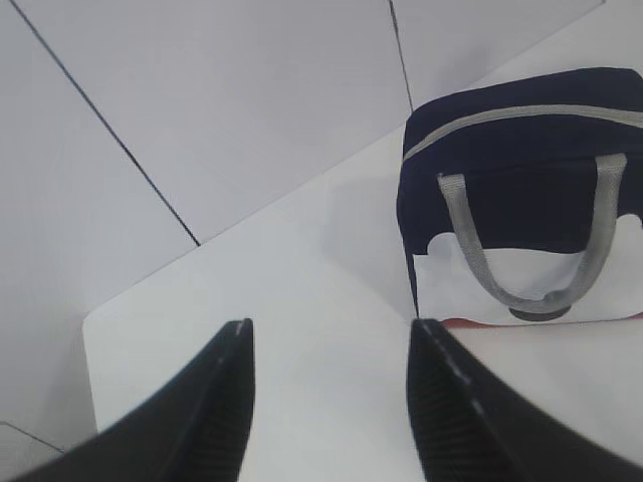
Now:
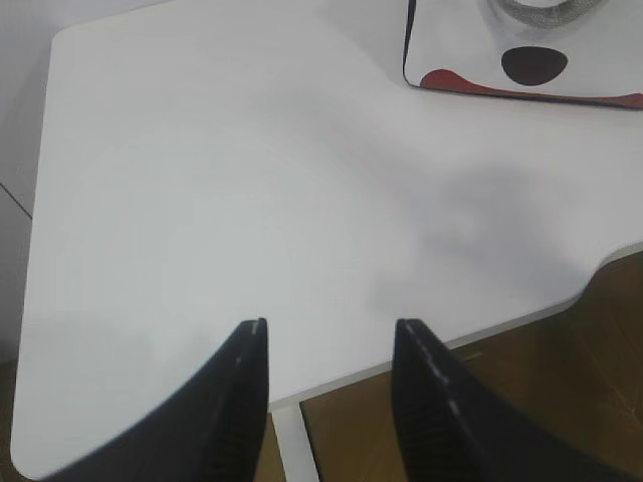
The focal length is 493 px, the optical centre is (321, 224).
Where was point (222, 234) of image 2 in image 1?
out of view
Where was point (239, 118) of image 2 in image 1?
[278, 397]
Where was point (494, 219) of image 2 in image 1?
out of view
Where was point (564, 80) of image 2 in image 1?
[573, 314]
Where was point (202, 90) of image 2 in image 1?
hidden
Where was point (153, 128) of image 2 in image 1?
hidden
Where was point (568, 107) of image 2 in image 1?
[582, 326]
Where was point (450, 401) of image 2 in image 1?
on the gripper
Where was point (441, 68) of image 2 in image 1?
[453, 317]
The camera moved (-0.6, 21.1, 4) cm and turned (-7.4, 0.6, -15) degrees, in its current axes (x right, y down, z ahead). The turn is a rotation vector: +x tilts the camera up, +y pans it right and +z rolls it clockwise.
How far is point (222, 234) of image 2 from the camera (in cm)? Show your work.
In image 1: out of view, so can't triangulate
Depth by eye: about 43.2 cm
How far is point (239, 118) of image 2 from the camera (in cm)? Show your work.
In image 1: (278, 397)
Lens distortion: small
Corrected for the turn = (278, 397) rotated by (7.4, -0.6, 15) degrees = (241, 312)
Parallax in y = 312 - 118 = 194 px
Pixels from centre = 312 - 224 = 88 px
Depth = (focal length * move down - pixels from centre * move ahead) / parallax = (493 * 21.1 - 88 * 4) / 194 = (10402.3 - 352) / 194 = 10050.3 / 194 = 51.8 cm
